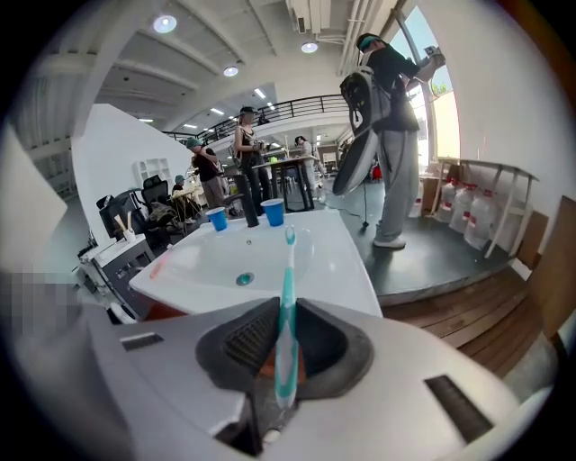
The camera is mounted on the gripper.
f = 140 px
the point at x=179, y=298 distance from viewpoint: 20 centimetres.
measured depth of the point at x=271, y=112: 449 centimetres.
further back: the point at x=277, y=217 or the point at x=165, y=211: The point at x=165, y=211.
